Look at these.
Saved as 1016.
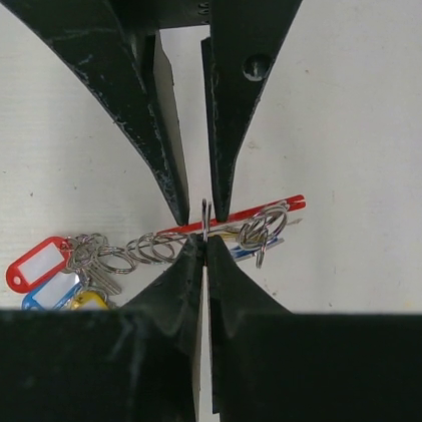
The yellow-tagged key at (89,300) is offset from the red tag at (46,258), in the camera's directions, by 2.9 centimeters right, 2.8 centimeters down and 0.2 centimeters forward.
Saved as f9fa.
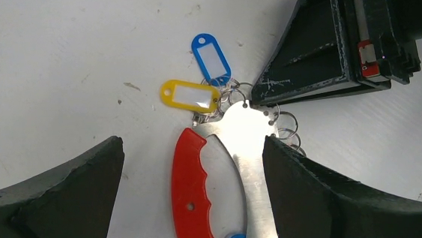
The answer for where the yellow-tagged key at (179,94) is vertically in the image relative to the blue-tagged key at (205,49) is down.
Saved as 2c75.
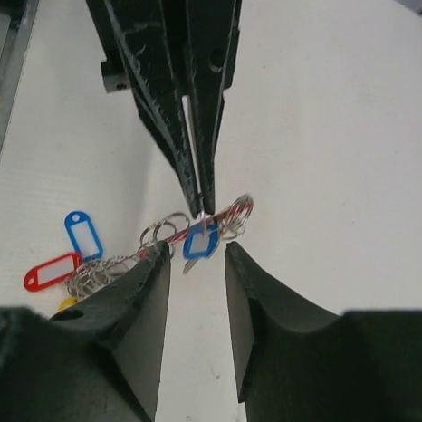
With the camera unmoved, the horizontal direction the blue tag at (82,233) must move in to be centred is right.
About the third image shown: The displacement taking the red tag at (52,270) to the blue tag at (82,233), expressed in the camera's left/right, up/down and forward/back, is 1.8 centimeters right, 2.8 centimeters up and 1.9 centimeters forward.
